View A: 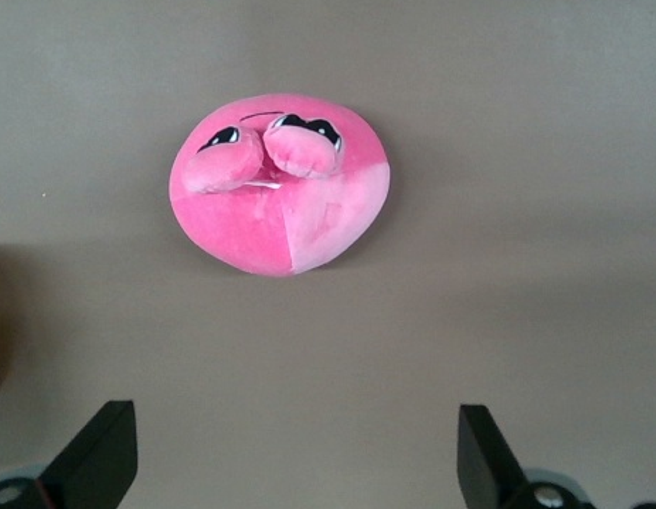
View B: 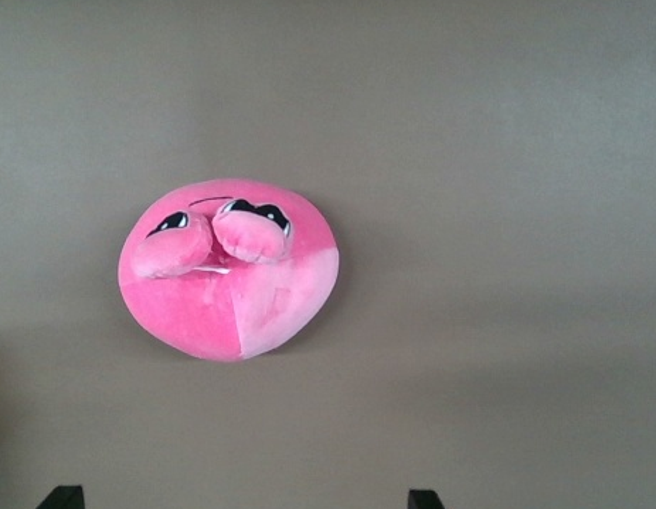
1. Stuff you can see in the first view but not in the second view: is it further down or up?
down
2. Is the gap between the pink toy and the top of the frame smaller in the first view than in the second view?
yes
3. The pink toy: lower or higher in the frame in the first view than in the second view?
higher
